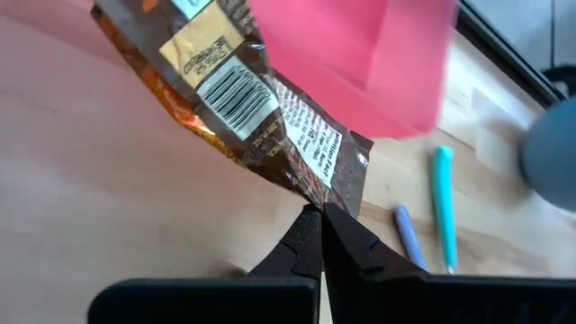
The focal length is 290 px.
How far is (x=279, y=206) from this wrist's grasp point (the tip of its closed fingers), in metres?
0.085

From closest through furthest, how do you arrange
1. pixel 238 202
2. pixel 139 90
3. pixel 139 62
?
pixel 139 62 → pixel 139 90 → pixel 238 202

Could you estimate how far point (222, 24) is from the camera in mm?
100

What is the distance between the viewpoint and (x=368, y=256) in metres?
0.066

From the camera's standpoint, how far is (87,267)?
0.453 ft

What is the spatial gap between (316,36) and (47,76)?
0.563ft

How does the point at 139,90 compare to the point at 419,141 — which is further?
the point at 419,141

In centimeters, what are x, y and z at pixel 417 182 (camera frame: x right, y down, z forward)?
(11.4, 1.6, 26.2)

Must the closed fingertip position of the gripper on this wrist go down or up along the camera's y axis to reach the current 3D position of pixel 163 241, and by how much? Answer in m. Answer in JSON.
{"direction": "down", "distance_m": 0.022}

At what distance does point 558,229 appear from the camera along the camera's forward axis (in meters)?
0.401

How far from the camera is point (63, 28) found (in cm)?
14.4

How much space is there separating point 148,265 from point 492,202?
35.0cm

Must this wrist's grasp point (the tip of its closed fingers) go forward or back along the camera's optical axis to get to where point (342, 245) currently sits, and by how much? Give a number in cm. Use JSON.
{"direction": "back", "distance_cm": 3.7}

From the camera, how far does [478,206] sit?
31.1cm

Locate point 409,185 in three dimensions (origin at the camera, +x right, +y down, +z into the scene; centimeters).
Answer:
(10.5, 1.9, 25.6)

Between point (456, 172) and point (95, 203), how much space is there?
1.012 feet

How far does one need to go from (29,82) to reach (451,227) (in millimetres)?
315

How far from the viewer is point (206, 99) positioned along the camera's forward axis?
0.098 meters

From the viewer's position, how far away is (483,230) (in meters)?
0.311

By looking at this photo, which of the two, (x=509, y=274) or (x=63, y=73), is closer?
(x=63, y=73)

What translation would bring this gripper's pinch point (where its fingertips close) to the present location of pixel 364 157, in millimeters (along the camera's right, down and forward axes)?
(24, -22, 25)

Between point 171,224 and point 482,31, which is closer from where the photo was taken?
point 171,224

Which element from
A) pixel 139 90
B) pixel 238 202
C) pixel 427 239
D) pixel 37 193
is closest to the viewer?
pixel 37 193

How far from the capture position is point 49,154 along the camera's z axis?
13.6 cm

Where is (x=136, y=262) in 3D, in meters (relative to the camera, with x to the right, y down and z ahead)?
(-0.079, 0.050, 0.149)

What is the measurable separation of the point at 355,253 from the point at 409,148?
0.707 ft
